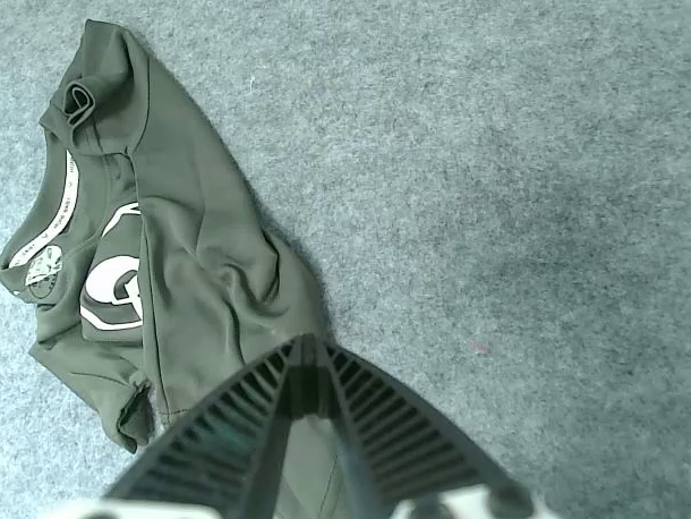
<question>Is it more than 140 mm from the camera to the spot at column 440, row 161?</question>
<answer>yes</answer>
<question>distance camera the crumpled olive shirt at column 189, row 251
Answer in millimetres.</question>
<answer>315 mm</answer>
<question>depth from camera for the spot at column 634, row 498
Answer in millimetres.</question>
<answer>246 mm</answer>
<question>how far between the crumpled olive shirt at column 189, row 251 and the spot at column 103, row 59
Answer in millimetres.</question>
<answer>167 mm</answer>
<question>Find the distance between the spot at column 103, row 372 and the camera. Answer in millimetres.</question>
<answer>312 mm</answer>
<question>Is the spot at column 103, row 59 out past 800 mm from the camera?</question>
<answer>no</answer>
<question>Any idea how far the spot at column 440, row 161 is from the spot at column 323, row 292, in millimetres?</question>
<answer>105 mm</answer>
